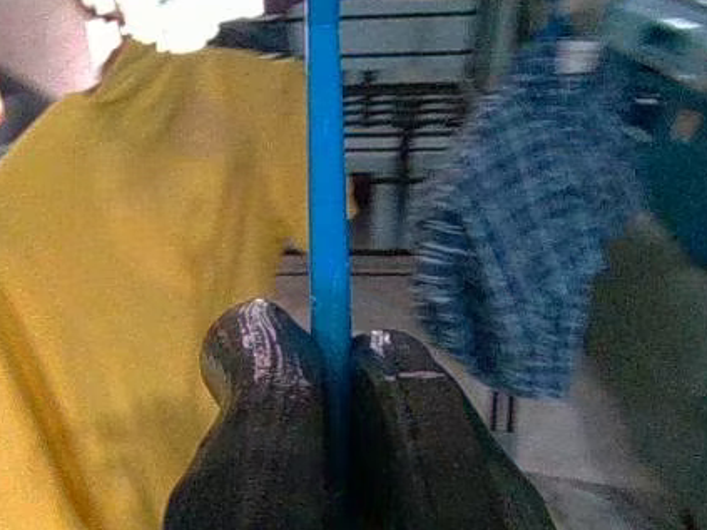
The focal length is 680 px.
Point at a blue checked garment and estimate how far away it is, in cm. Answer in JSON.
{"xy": [518, 261], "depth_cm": 51.8}
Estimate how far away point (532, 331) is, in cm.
55.1
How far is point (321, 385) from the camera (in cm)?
8.0
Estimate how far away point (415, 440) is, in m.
0.07
